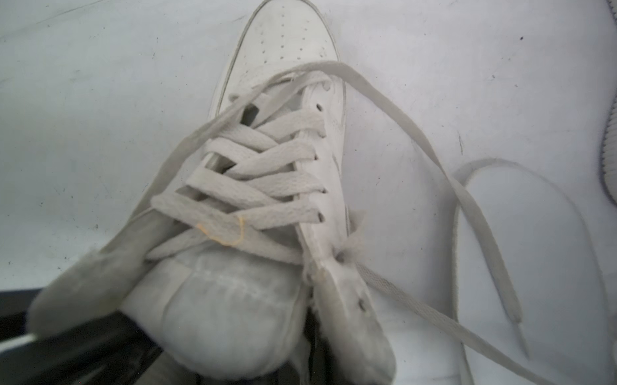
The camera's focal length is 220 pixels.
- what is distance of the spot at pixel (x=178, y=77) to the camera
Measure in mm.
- 192mm
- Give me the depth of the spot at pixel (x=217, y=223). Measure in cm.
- 6.7cm
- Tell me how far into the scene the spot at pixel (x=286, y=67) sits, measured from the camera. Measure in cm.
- 11.8cm
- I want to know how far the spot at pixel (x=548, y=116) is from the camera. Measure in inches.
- 6.7in
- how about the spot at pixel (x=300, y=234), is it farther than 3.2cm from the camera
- yes
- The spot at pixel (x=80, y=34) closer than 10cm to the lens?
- no
